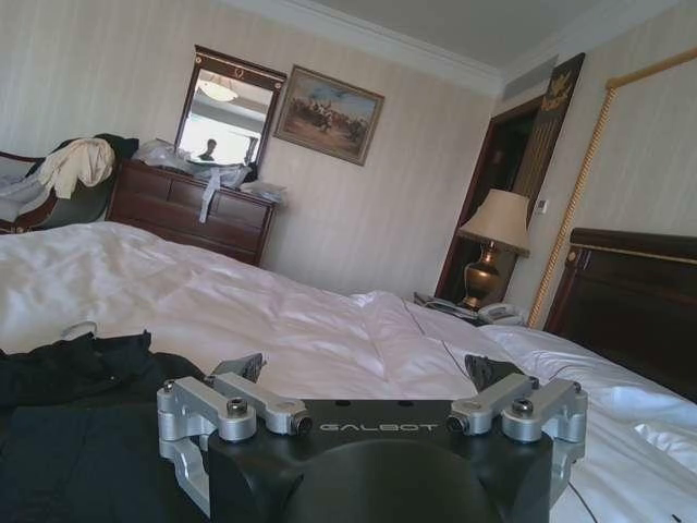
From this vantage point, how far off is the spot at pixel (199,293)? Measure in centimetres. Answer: approx. 115.1 centimetres
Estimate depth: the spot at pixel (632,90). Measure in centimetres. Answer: approx. 207.1 centimetres
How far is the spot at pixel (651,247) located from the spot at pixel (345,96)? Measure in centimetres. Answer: approx. 270.0 centimetres
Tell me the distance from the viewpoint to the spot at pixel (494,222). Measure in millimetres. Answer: approx. 2445 millimetres
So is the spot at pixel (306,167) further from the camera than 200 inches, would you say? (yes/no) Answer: no
